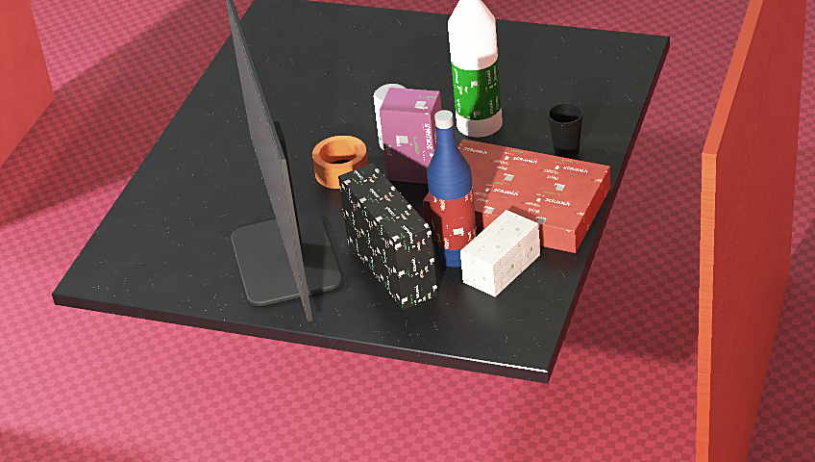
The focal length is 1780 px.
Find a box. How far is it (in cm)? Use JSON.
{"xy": [388, 236], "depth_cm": 296.3}
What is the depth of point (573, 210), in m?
3.131
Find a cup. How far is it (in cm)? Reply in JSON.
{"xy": [565, 128], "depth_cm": 327.6}
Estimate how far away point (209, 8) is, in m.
5.012
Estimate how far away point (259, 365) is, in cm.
386.5
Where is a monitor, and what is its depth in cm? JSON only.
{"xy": [265, 237], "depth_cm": 321.4}
